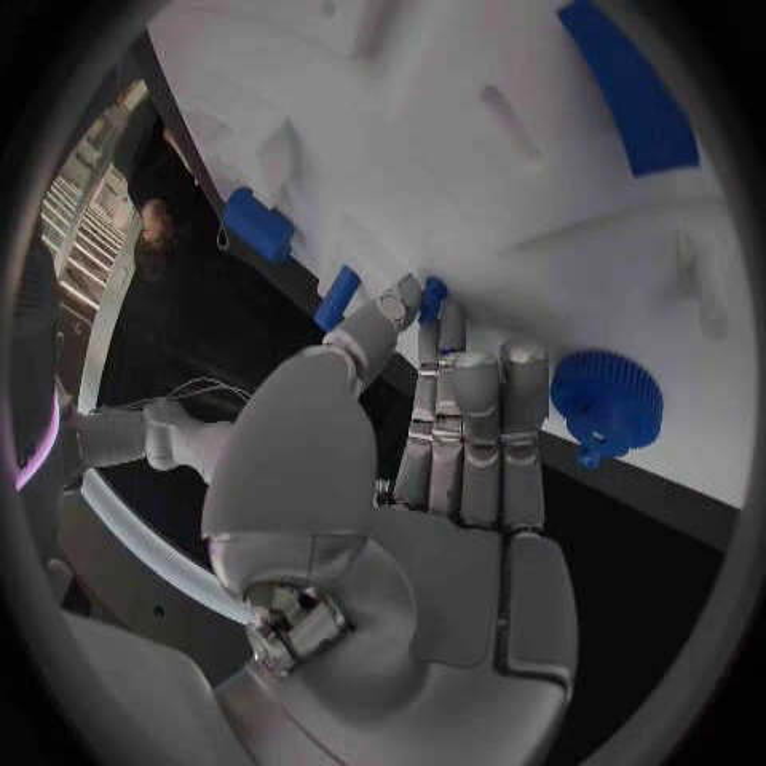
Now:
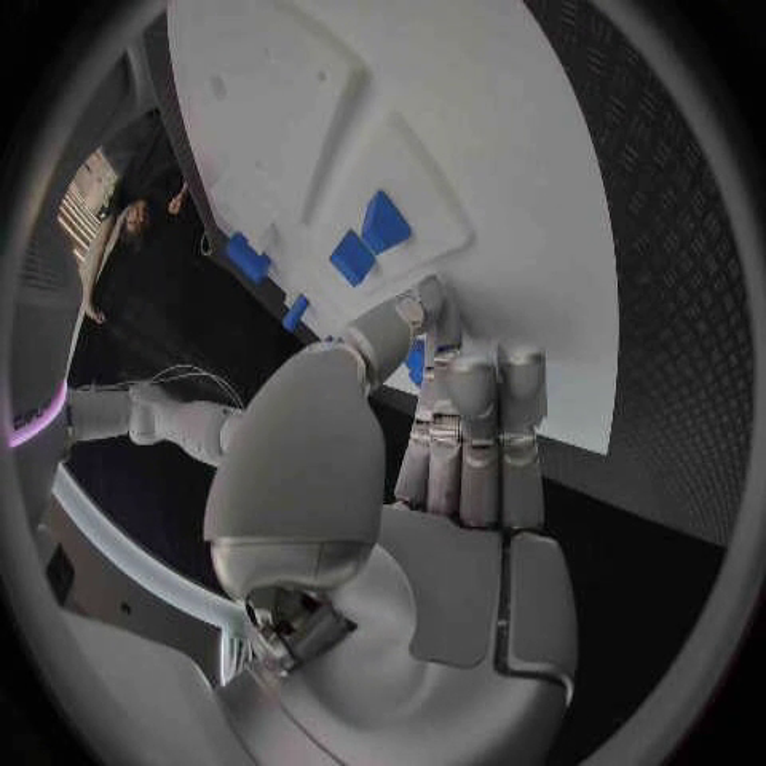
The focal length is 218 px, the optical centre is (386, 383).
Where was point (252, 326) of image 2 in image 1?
[282, 327]
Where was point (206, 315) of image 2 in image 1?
[229, 318]
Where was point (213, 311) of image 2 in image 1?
[236, 314]
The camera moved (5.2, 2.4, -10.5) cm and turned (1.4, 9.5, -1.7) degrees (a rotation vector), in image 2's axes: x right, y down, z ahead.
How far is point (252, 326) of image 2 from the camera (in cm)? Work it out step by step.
Match in image 1: (282, 327)
Lens distortion: too large to triangulate
Depth ≈ 69.3 cm
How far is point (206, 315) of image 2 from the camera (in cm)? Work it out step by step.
Match in image 1: (229, 318)
Lens distortion: too large to triangulate
Depth ≈ 58.0 cm
